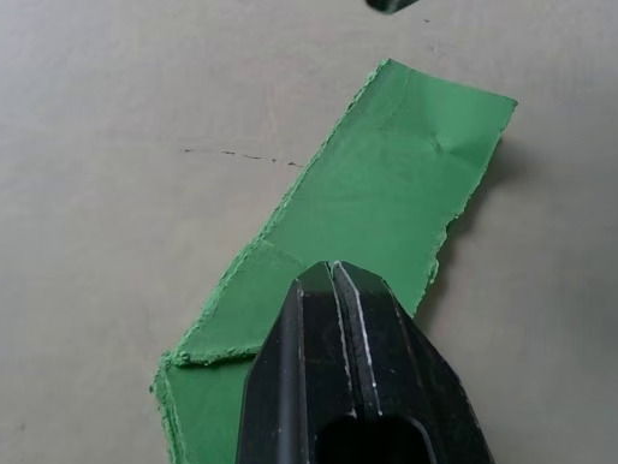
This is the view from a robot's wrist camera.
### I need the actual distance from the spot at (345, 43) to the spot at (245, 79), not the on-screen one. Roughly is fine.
It comes to 4 cm.

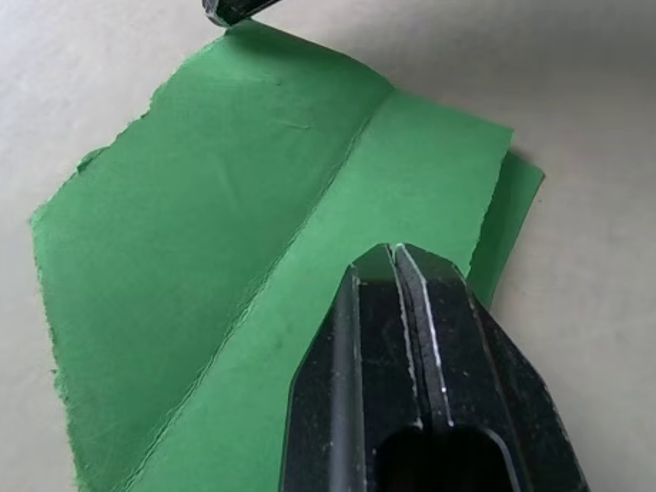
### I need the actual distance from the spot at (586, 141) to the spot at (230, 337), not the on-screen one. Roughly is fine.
It comes to 10 cm.

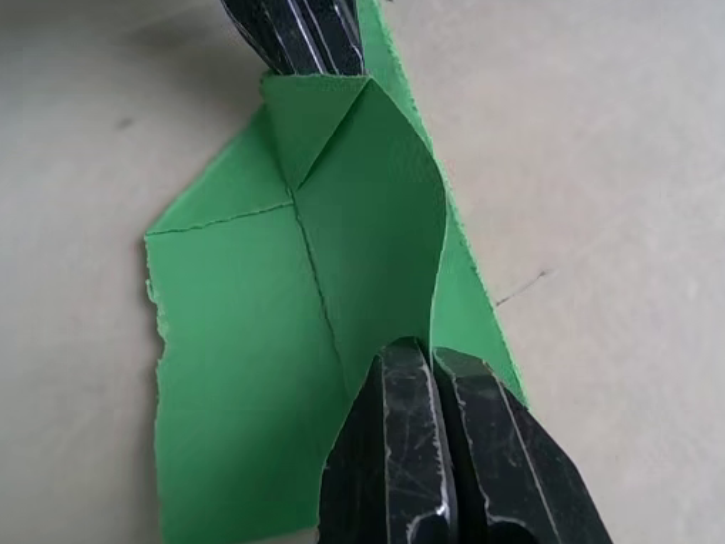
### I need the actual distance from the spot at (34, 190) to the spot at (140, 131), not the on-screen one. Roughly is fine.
It comes to 3 cm.

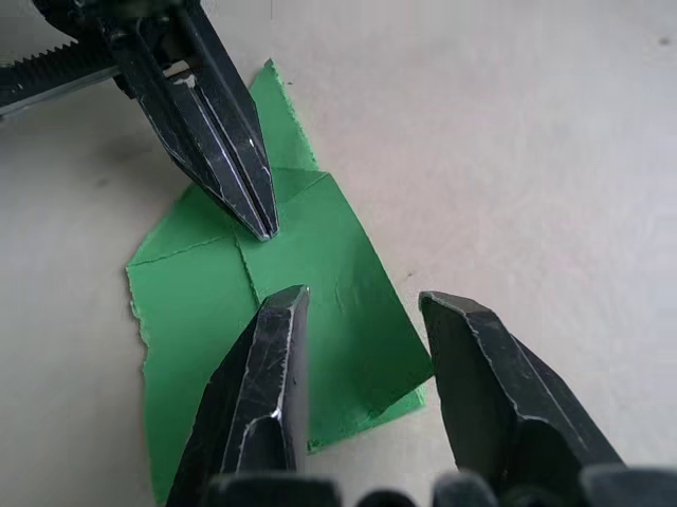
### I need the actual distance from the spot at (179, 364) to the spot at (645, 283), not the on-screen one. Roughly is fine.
It comes to 14 cm.

